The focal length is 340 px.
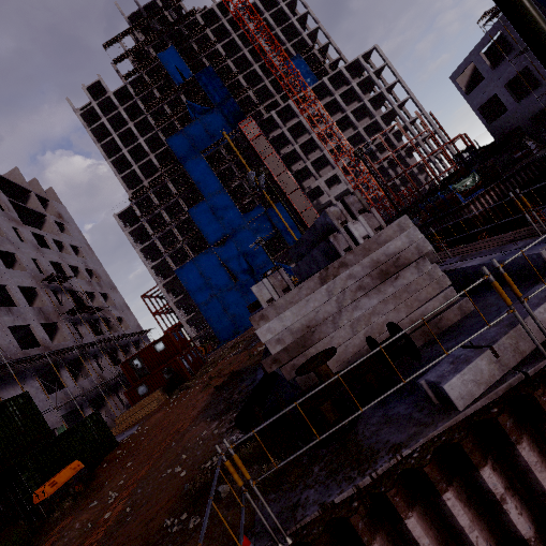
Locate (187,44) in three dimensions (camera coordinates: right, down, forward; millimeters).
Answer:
(-18038, -47499, 72026)

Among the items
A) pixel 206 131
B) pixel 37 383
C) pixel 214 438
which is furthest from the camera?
pixel 206 131

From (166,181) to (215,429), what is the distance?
61688 millimetres

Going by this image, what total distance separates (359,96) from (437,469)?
247 ft

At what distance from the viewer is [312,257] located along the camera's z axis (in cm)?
890

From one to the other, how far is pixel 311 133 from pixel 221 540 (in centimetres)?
6969

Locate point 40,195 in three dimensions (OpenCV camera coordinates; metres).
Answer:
(-32.96, -10.92, 46.84)

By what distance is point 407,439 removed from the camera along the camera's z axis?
14.8 feet

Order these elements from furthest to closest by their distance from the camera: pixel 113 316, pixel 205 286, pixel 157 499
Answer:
pixel 205 286 → pixel 113 316 → pixel 157 499

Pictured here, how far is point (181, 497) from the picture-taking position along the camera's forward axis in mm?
7096

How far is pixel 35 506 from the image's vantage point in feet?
39.9

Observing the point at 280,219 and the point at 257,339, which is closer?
the point at 257,339

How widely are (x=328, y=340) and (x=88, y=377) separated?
32.4m

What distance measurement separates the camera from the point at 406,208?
51983 mm

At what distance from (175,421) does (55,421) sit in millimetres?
13644

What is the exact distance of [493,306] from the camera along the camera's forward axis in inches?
271

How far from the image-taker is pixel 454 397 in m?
4.45

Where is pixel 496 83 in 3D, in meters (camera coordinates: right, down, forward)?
(21.85, -18.66, 36.01)

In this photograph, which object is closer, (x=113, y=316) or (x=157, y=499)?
(x=157, y=499)

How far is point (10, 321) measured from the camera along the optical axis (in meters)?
25.6

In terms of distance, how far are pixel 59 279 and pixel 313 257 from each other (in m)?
35.4

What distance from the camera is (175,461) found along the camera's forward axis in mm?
9639

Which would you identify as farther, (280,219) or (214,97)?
(214,97)
